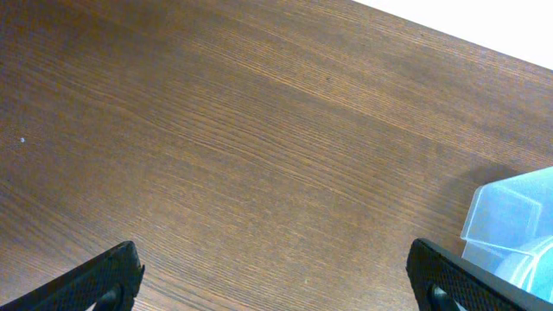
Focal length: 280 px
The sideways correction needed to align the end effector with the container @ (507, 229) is 25.3 centimetres to the right.
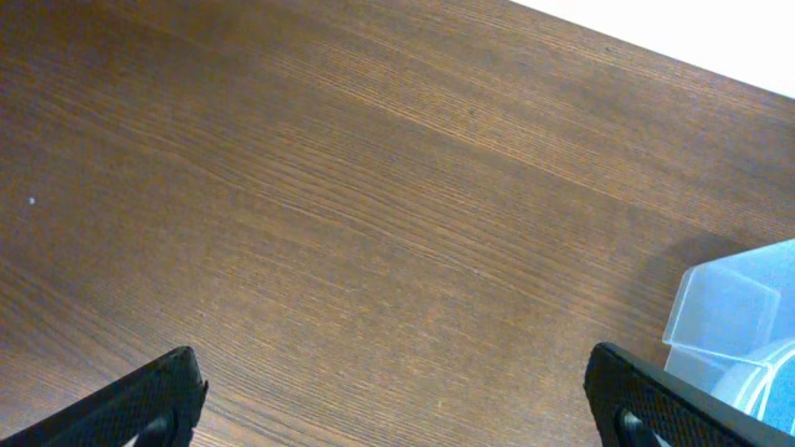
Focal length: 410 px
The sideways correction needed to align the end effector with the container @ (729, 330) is 25.3 centimetres to the right.
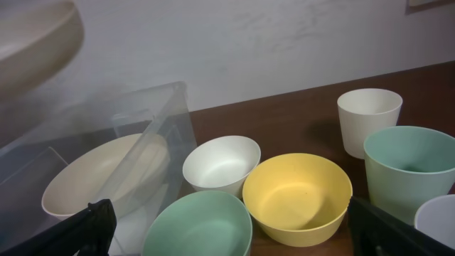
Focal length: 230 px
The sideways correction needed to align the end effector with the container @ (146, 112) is 15.6 centimetres to the left.
